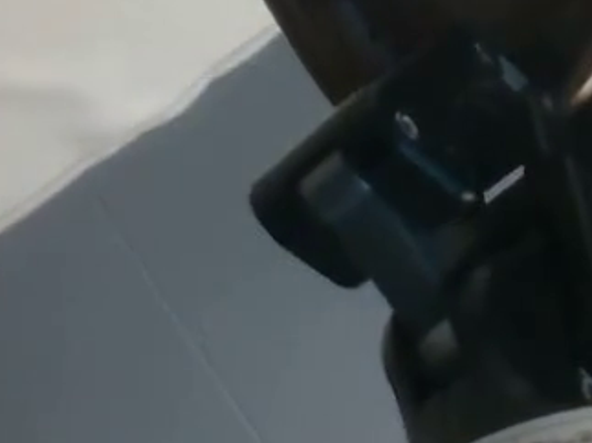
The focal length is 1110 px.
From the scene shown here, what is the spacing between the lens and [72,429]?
1.475 metres

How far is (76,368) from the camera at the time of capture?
4.824ft

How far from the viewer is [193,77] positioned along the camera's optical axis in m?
0.723

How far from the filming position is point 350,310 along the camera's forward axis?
1395 mm

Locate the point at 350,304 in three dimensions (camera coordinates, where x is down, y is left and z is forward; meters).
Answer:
(0.105, -0.069, 1.395)

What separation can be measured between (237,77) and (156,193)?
0.587 feet

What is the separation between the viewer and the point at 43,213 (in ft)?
4.840

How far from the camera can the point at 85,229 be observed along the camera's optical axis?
4.786ft

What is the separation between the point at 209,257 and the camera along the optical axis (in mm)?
1428

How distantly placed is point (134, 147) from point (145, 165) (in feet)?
0.091

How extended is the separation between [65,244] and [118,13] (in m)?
0.914

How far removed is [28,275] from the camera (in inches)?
58.16

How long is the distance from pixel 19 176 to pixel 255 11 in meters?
0.177

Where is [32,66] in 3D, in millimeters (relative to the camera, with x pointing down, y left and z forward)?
(-78, 132, 581)

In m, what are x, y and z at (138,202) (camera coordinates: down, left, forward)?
(-0.024, 0.199, 1.442)

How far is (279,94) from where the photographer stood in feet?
4.611
